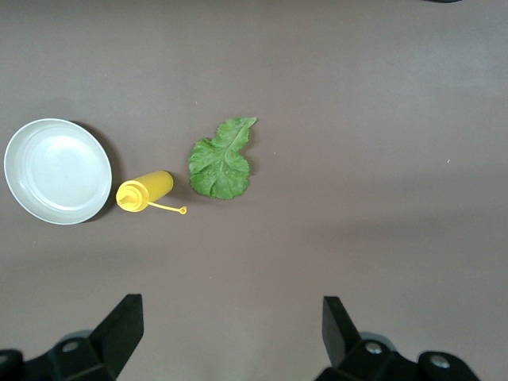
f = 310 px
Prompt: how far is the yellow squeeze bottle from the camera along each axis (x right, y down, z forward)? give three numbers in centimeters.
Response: (-16.8, 0.1, 44.5)

